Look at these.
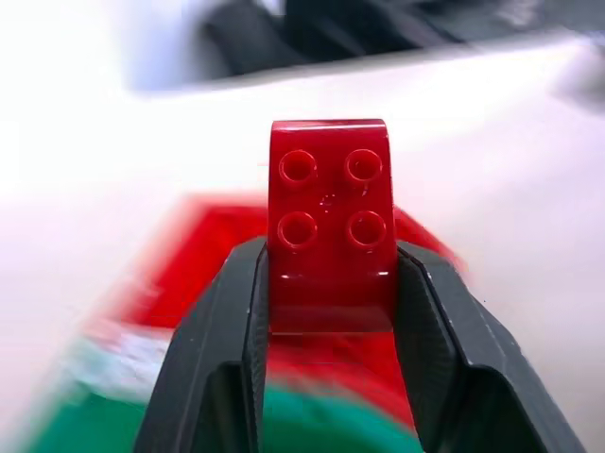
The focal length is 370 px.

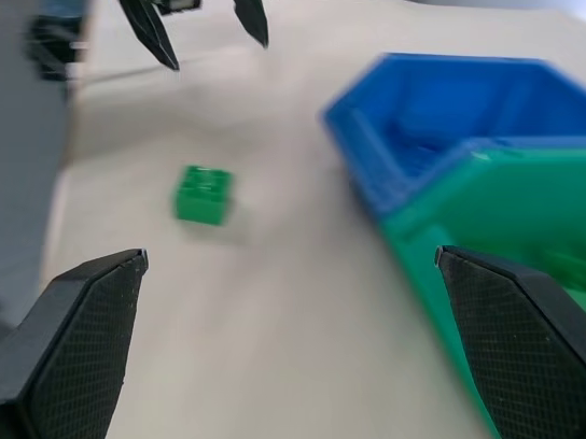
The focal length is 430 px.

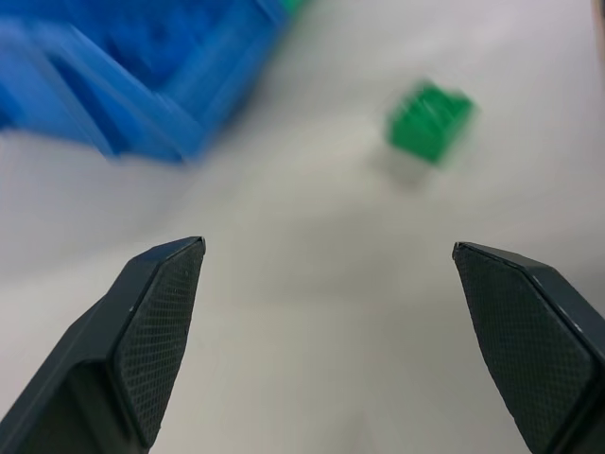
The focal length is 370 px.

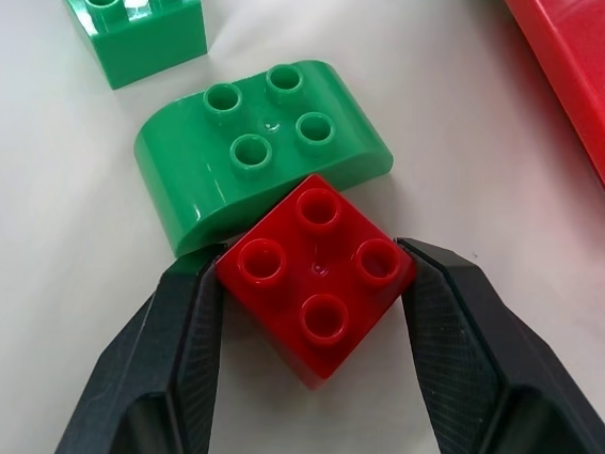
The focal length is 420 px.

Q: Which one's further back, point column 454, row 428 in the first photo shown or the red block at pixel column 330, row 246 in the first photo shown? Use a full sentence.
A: Of point column 454, row 428 in the first photo shown and the red block at pixel column 330, row 246 in the first photo shown, the more remote from the camera is the red block at pixel column 330, row 246 in the first photo shown.
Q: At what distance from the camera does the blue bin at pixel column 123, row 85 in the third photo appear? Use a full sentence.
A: The blue bin at pixel column 123, row 85 in the third photo appears at a camera distance of 0.17 metres.
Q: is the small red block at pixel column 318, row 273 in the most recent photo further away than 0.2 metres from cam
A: No
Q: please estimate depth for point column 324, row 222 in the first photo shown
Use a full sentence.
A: Measured from the camera, point column 324, row 222 in the first photo shown is 0.09 metres away.
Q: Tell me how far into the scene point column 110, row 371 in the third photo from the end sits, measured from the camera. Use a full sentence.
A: Point column 110, row 371 in the third photo from the end sits 0.08 metres from the camera.
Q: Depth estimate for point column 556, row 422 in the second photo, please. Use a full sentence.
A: The image puts point column 556, row 422 in the second photo at a depth of 0.06 metres.
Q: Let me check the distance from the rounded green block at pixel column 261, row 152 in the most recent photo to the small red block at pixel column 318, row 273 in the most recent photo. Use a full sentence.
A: The rounded green block at pixel column 261, row 152 in the most recent photo and the small red block at pixel column 318, row 273 in the most recent photo sit about 0.03 metres from each other.
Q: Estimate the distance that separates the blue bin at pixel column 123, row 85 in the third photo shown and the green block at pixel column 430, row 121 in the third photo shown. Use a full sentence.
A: The segment joining the blue bin at pixel column 123, row 85 in the third photo shown and the green block at pixel column 430, row 121 in the third photo shown has a length of 0.15 metres.
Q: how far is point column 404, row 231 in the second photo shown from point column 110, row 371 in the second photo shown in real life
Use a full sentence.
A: The Euclidean distance from point column 110, row 371 in the second photo shown to point column 404, row 231 in the second photo shown measures 0.18 metres.
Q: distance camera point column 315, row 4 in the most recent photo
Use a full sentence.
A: Measured from the camera, point column 315, row 4 in the most recent photo is 0.14 metres away.
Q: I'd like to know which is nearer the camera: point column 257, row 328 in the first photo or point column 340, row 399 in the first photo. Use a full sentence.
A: In the depth comparison of point column 257, row 328 in the first photo and point column 340, row 399 in the first photo, the closer one is point column 257, row 328 in the first photo.
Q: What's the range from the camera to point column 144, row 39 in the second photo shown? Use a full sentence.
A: The range from the camera to point column 144, row 39 in the second photo shown is 0.30 metres.
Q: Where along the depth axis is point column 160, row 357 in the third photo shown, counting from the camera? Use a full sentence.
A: Seen from the camera, point column 160, row 357 in the third photo shown lies at a depth of 0.07 metres.
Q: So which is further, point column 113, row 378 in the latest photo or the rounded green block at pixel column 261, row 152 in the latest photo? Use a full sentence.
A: Between point column 113, row 378 in the latest photo and the rounded green block at pixel column 261, row 152 in the latest photo, the more distant from the lens is the rounded green block at pixel column 261, row 152 in the latest photo.
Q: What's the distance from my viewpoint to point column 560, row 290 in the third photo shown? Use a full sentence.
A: Relative to the camera, point column 560, row 290 in the third photo shown sits at a depth of 0.07 metres.
